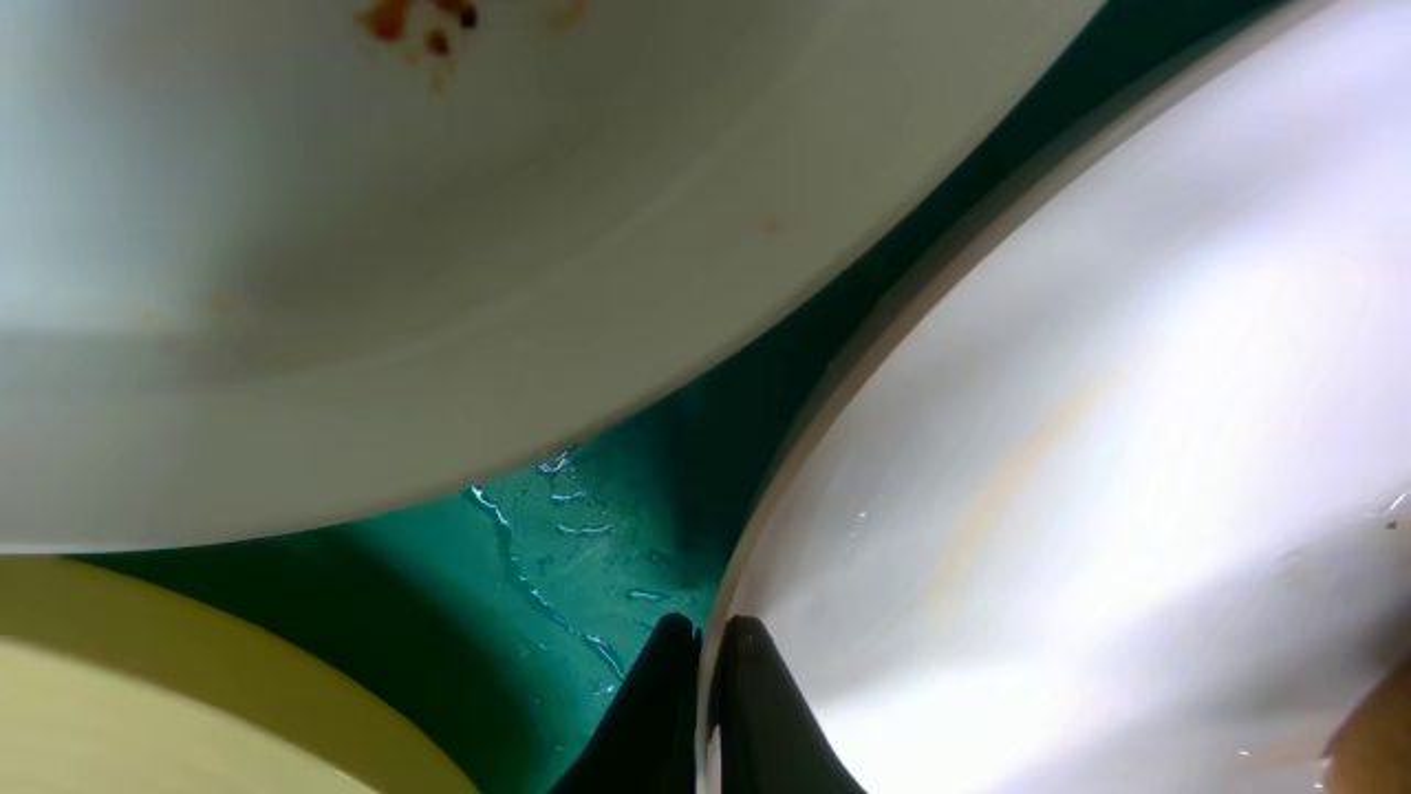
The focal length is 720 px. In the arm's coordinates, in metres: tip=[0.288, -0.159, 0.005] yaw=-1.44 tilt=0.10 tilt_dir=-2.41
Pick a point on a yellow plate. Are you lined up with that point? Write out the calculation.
Yellow plate: at (159, 698)
Where the gripper would land: (697, 597)
Gap right in the picture ~ -0.062 m
Gap up in the picture ~ 0.006 m (as if seen from straight overhead; perspective puts the point's pixel below the landing spot)
Picture right, in the arm's axes = (cos(yaw), sin(yaw)) = (cos(-1.44), sin(-1.44)) = (0.130, -0.991)
Picture up, in the arm's axes = (-sin(yaw), cos(yaw)) = (0.991, 0.130)
Move = gap right * picture right + gap up * picture up = -0.062 * (0.130, -0.991) + 0.006 * (0.991, 0.130) = (-0.002, 0.062) m
New position = tip + move = (0.288, -0.159) + (-0.002, 0.062) = (0.286, -0.097) m
Distance to move = sqrt((-0.002)**2 + 0.062**2) = 0.062 m
Lined up (within 0.02 m)? 0.062 >= 0.02, so no
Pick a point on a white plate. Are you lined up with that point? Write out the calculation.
White plate: at (1070, 565)
Where the gripper would land: (697, 597)
Gap right in the picture ~ 0.054 m
Gap up in the picture ~ 0.005 m
Picture right, in the arm's axes = (cos(yaw), sin(yaw)) = (cos(-1.44), sin(-1.44)) = (0.130, -0.991)
Picture up, in the arm's axes = (-sin(yaw), cos(yaw)) = (0.991, 0.130)
Move = gap right * picture right + gap up * picture up = 0.054 * (0.130, -0.991) + 0.005 * (0.991, 0.130) = (0.012, -0.053) m
New position = tip + move = (0.288, -0.159) + (0.012, -0.053) = (0.300, -0.212) m
Distance to move = sqrt(0.012**2 + (-0.053)**2) = 0.054 m
Lined up (within 0.02 m)? 0.054 >= 0.02, so no
